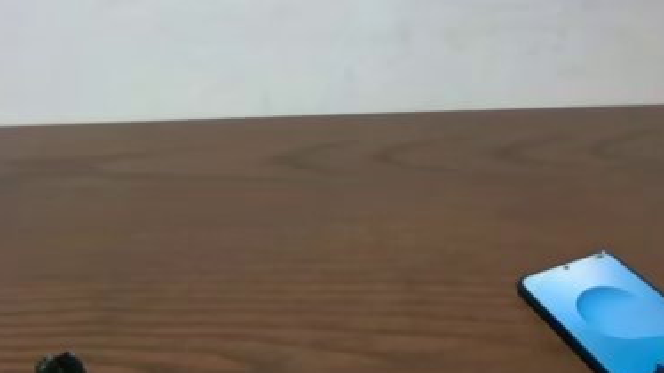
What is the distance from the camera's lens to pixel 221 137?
0.574 meters

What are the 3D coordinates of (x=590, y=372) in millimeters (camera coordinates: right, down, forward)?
(140, 100, 300)

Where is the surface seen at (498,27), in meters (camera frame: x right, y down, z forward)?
(0.164, -0.156, 0.565)

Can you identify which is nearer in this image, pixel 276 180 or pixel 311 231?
pixel 311 231

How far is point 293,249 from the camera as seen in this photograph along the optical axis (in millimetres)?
410

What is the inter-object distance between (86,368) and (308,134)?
315 millimetres

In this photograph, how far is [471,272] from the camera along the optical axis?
37.9 centimetres

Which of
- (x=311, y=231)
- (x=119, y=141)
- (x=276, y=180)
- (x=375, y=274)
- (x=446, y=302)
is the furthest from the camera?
(x=119, y=141)

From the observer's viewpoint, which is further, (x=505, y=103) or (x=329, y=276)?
(x=505, y=103)

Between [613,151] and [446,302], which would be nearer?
[446,302]

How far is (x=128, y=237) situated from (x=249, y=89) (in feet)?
0.725

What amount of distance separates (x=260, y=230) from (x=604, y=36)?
399mm

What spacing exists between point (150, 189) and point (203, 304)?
0.164 meters

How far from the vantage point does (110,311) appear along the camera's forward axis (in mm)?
363

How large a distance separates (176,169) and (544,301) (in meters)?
0.333

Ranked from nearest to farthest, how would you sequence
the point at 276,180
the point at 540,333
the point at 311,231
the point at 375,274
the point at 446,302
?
the point at 540,333 < the point at 446,302 < the point at 375,274 < the point at 311,231 < the point at 276,180

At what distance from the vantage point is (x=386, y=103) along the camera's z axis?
1.976 ft

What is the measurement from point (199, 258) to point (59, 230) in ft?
0.394

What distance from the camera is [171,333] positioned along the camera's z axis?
343 millimetres

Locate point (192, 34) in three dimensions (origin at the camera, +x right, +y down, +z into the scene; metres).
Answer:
(-0.133, -0.145, 0.566)

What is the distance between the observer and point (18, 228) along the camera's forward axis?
0.449 m

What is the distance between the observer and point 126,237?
433mm

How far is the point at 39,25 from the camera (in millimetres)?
561
